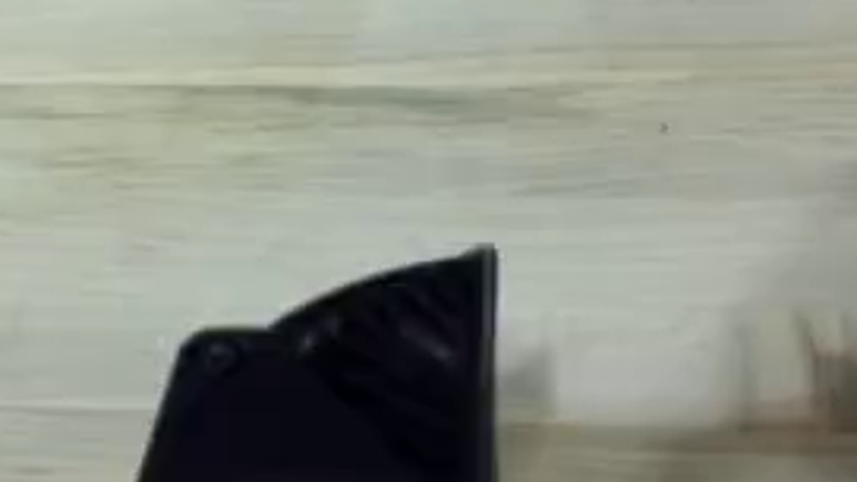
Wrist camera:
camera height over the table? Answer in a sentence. The camera is at 44.4 cm.
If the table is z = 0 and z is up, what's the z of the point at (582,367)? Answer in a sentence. It's 0.0 cm up.
